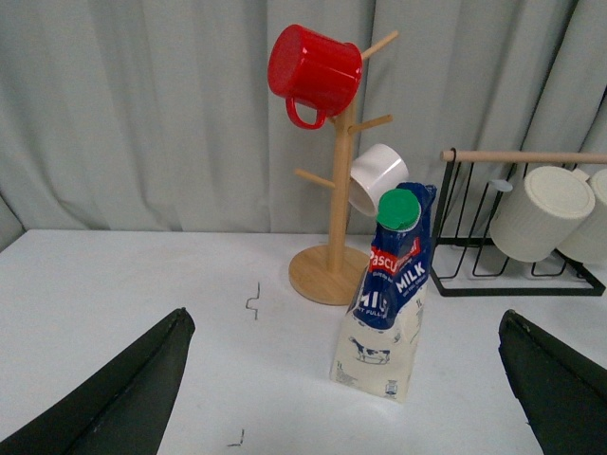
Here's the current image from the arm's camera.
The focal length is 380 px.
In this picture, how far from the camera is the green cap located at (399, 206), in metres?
Estimated at 0.282 m.
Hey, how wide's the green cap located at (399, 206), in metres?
Somewhere near 0.030 m.
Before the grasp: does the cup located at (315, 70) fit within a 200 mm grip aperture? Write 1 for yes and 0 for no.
1
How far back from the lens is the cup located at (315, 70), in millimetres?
344 mm or so.
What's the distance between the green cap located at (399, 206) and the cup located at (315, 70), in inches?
About 6.1 in apart.
